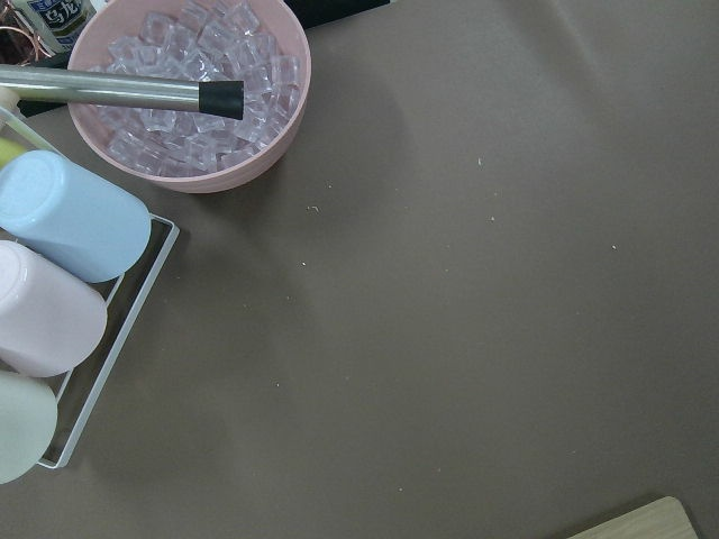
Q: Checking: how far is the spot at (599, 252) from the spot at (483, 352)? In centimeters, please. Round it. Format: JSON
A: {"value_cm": 15}
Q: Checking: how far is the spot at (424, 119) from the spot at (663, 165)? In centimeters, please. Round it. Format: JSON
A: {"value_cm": 24}
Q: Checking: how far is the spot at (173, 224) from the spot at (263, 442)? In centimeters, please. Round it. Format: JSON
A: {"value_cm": 21}
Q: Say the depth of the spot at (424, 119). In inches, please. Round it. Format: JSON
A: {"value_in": 20}
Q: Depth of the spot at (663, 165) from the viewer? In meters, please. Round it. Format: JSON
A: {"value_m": 0.51}
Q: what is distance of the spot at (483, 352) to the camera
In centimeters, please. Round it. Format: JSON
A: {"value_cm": 46}
